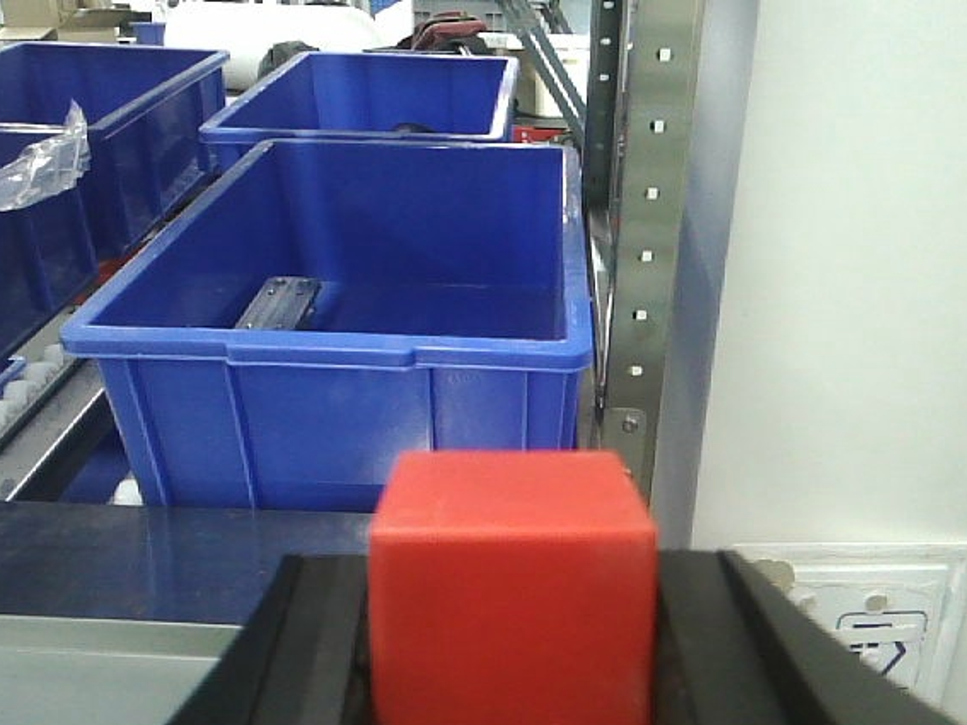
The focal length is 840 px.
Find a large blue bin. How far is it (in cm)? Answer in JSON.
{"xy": [461, 214], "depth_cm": 93.7}
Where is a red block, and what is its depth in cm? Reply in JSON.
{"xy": [514, 579], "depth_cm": 9.6}
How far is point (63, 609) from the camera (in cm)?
50.5
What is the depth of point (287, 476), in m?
0.597
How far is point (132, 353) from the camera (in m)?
0.544
